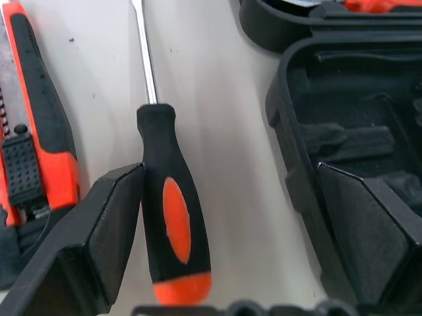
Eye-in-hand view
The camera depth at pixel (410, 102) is 14.4 cm.
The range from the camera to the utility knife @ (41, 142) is 10.4 cm.
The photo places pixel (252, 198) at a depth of 12.2 cm.
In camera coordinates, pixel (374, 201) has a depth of 7.0 cm.
